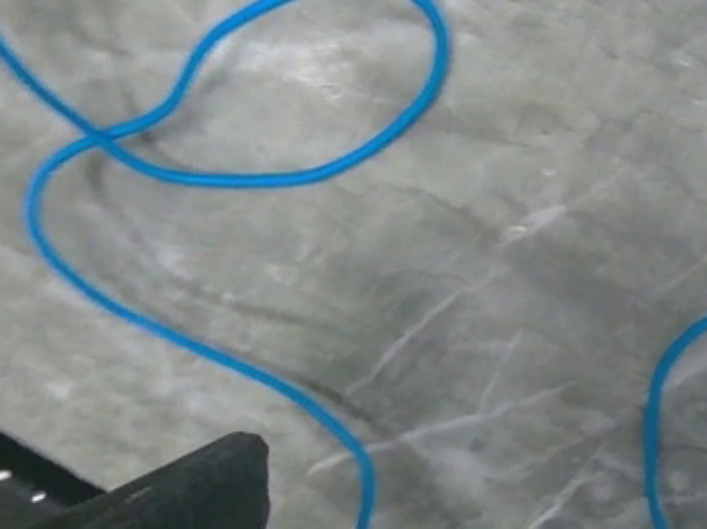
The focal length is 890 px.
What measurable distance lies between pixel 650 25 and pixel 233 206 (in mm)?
73

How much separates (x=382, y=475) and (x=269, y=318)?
0.036 m

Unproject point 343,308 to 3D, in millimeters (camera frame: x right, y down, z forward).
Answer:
(-1, 8, 157)

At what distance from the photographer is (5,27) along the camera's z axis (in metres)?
0.156

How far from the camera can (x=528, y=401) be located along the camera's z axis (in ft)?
0.501

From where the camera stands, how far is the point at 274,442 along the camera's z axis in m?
0.172

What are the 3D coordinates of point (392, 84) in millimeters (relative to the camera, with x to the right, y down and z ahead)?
(7, -27, 140)

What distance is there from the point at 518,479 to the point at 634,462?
22 millimetres

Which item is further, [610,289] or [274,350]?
[274,350]

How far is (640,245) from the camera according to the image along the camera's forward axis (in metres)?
0.136

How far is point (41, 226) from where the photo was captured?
168 mm

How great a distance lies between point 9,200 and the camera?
16.8 cm

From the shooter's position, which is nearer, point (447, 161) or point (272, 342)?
point (447, 161)

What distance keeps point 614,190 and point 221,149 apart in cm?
6.3

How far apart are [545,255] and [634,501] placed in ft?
0.167

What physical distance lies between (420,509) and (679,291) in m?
0.066

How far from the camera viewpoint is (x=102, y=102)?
0.155 metres

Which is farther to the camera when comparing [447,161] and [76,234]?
[76,234]

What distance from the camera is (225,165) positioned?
0.503 feet

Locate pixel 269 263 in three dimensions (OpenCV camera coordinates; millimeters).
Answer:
(-13, 0, 157)

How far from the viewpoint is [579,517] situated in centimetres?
15.9
